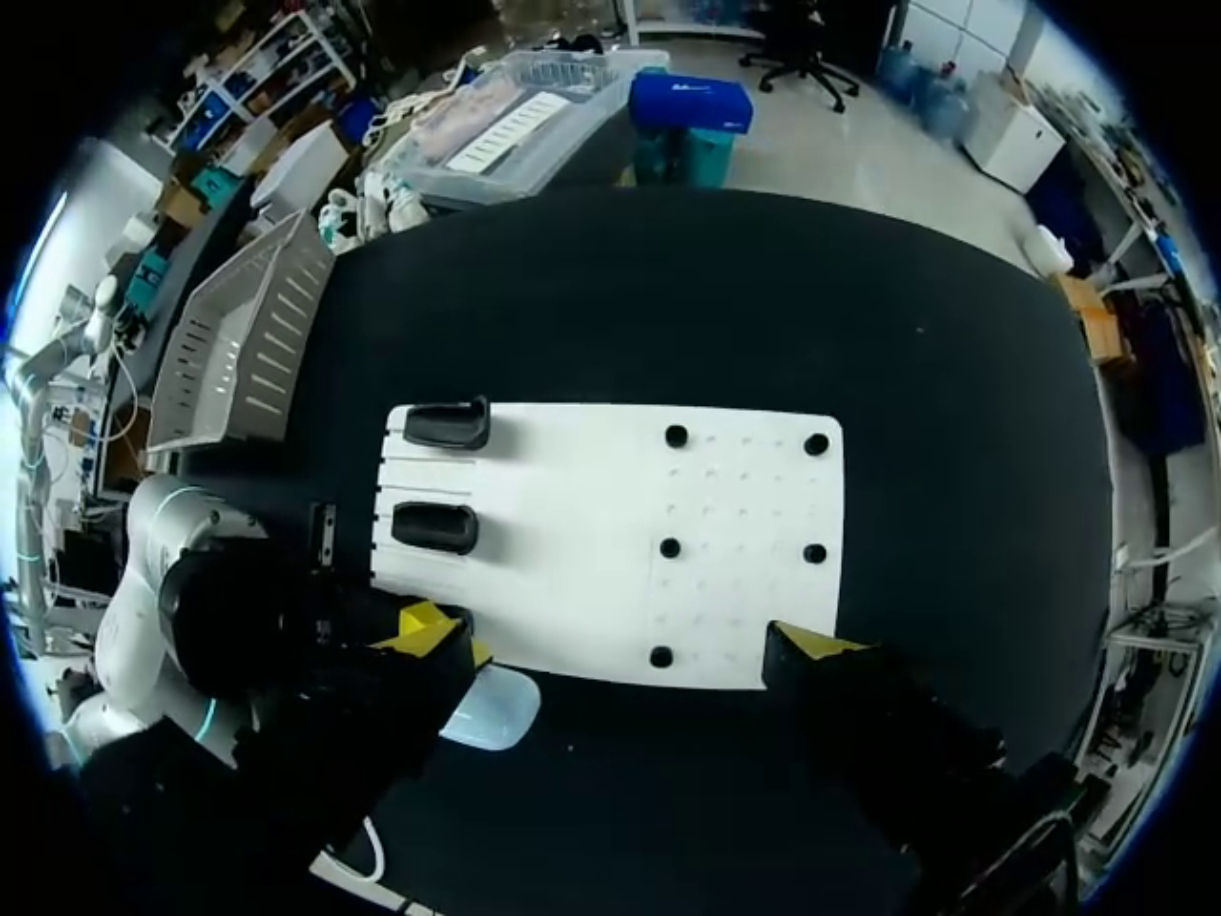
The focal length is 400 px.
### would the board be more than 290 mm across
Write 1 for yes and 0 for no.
0

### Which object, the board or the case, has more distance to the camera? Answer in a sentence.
Comparing the board with the case, the object at greater depth is the board.

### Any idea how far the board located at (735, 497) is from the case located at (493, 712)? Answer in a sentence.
Measured in 3D, the distance from the board to the case is 160 mm.

